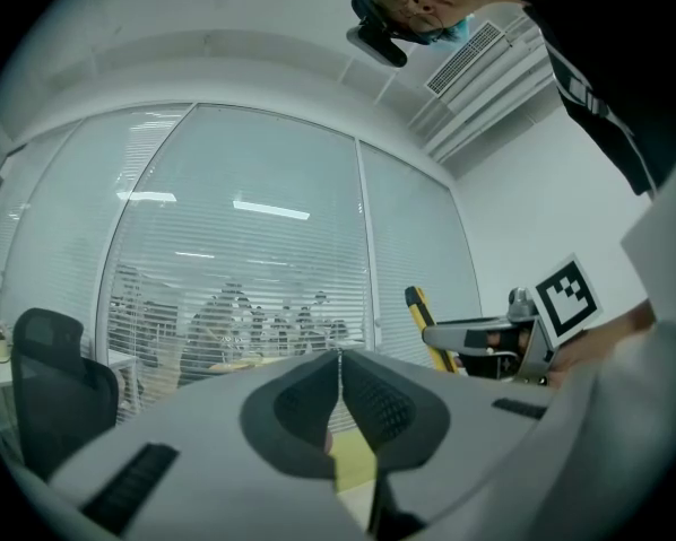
* **Euclidean the point at [460, 169]–the knife seen at [418, 310]:** 2.160 m
* **deeper object, the point at [440, 263] vs the knife seen at [418, 310]:** The point at [440, 263]
* **deeper object, the point at [289, 173] vs the point at [469, 288]:** The point at [469, 288]
* **distance camera to the point at [470, 174]:** 1.394 m
* **depth at the point at [294, 352]:** 0.540 m
* **the point at [460, 169] distance to camera:** 1.503 m
